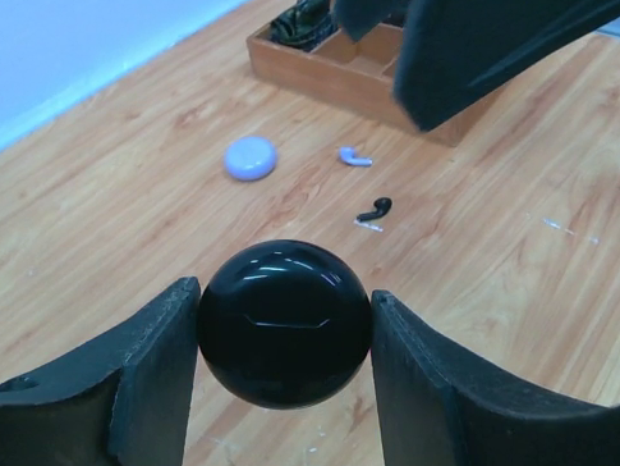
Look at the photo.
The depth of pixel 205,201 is 463 mm.
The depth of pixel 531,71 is 536 mm.
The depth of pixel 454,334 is 346 mm.
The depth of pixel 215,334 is 132 mm.
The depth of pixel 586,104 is 491 mm.
